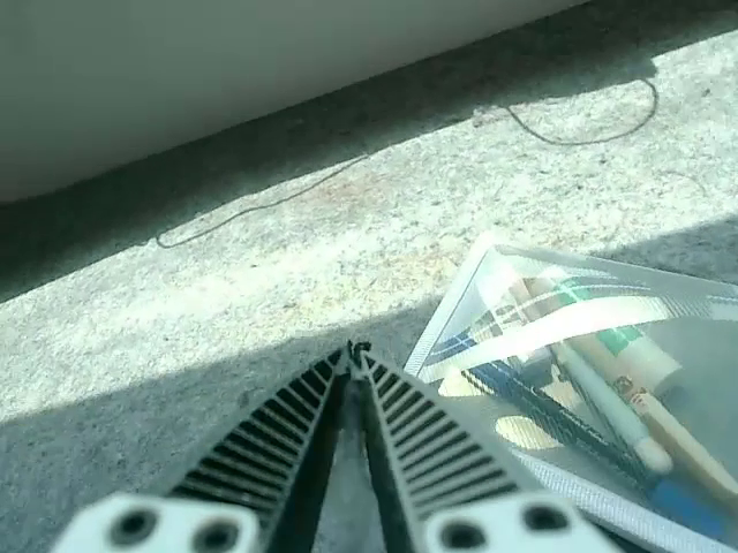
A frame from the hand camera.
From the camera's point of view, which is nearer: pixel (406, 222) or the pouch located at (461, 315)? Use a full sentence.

Of pixel (406, 222) and the pouch located at (461, 315), the camera is closer to the pouch located at (461, 315).

